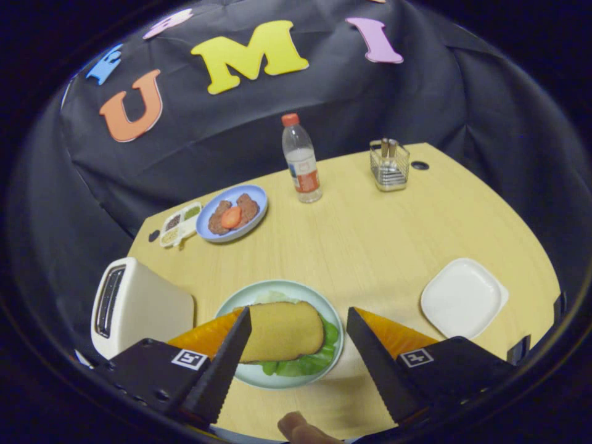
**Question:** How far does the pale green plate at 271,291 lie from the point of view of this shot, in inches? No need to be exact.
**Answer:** 12 in.

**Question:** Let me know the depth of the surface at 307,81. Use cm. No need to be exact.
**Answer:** 51 cm.

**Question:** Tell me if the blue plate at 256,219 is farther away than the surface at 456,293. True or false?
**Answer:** True.

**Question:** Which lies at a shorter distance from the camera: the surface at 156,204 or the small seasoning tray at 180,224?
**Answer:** The small seasoning tray at 180,224.

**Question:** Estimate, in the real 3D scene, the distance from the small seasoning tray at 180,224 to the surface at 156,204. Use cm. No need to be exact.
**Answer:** 35 cm.

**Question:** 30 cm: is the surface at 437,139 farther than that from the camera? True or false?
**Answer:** True.

